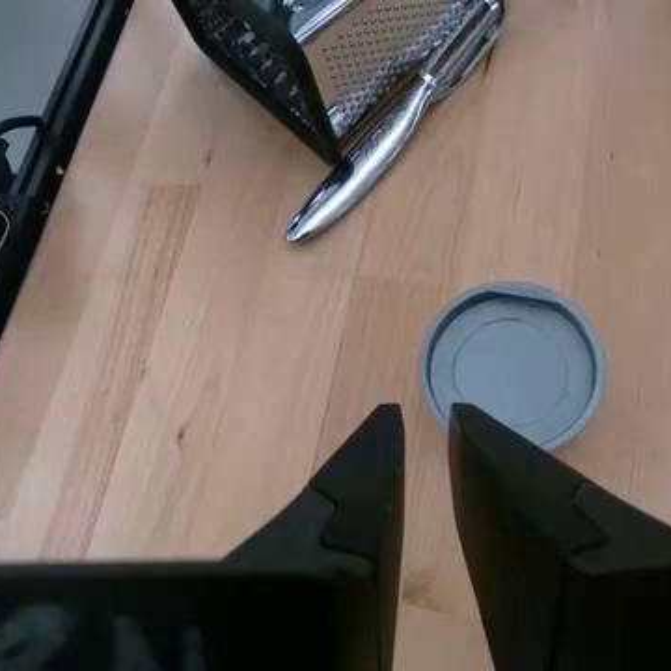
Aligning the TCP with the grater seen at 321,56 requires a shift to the left.
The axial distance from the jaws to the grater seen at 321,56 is 17.7 cm.
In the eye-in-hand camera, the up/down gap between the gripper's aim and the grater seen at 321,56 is 7.5 cm up.
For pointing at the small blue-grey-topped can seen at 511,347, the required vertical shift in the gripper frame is down.
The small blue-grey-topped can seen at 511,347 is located 12.1 cm from the end effector's fingertips.
